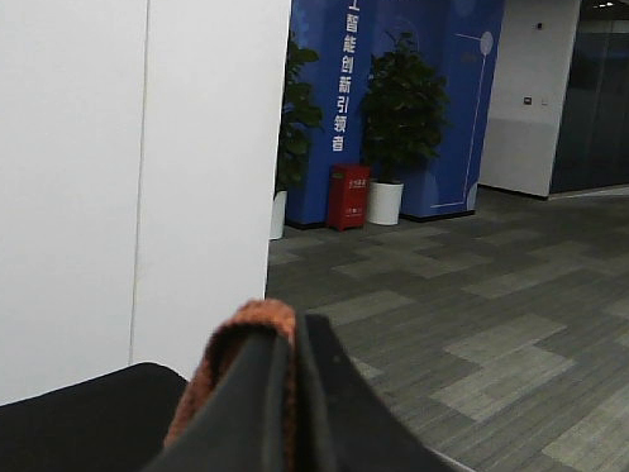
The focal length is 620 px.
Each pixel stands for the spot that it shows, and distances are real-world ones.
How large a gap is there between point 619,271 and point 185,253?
181.90 inches

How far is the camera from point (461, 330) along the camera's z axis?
3.509 meters

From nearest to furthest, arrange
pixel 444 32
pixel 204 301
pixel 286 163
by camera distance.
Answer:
pixel 204 301 → pixel 286 163 → pixel 444 32

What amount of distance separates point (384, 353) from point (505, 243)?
9.216 ft

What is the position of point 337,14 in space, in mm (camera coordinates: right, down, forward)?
(187, -1814, 5036)

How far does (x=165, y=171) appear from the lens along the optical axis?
1213 millimetres

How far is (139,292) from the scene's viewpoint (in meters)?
1.235

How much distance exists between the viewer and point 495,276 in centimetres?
459.0

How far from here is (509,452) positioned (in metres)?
2.416

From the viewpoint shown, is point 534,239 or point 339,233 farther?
point 534,239

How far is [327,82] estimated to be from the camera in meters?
5.130

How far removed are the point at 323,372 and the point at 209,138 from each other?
4.029 ft

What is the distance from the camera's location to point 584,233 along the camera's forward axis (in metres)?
6.204

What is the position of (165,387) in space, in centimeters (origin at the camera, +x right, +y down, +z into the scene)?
(-28.1, 28.4, 118.6)

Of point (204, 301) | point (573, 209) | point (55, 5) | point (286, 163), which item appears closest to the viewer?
point (55, 5)

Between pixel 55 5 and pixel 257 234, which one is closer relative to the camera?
pixel 55 5

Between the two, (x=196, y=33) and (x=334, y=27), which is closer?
(x=196, y=33)

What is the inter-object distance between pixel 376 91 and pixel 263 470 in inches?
220.42

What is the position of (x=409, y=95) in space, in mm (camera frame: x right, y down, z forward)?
(831, -1232, 5451)

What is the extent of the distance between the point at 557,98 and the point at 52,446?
711.9 cm

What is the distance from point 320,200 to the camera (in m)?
5.400

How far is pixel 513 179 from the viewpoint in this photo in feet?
24.860

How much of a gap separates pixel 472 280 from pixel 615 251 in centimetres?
197.4
